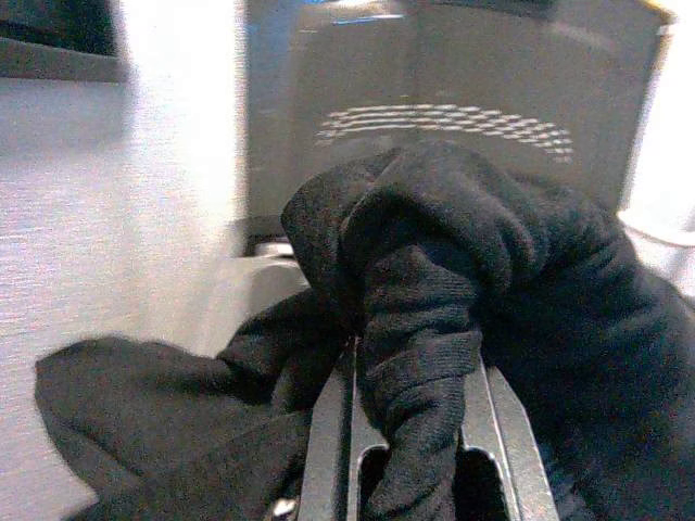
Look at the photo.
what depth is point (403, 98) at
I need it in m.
In this image, the depth of point (403, 98) is roughly 0.436 m.
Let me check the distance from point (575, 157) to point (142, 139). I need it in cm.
A string stretched from point (575, 157) to point (142, 139) would measure 50.9 cm.
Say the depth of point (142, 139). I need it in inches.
In this image, the depth of point (142, 139) is roughly 21.5 in.
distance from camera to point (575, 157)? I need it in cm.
Seen from the camera, point (575, 157) lies at a depth of 47.7 cm.
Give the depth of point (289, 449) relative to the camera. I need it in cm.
The camera is separated from point (289, 449) by 8.0 cm.
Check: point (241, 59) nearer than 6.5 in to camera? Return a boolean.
false
